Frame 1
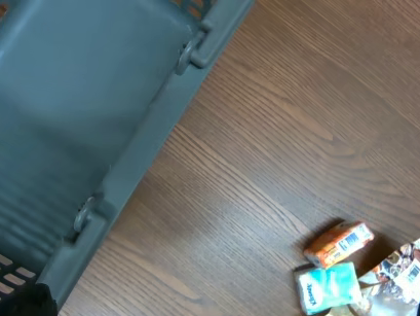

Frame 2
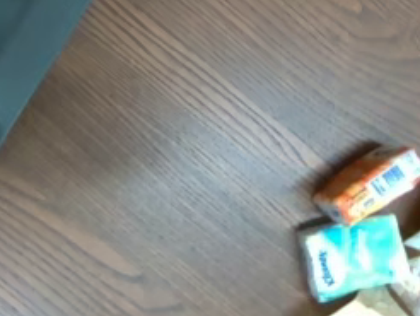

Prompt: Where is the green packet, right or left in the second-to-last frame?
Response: right

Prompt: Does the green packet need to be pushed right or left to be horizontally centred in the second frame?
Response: left

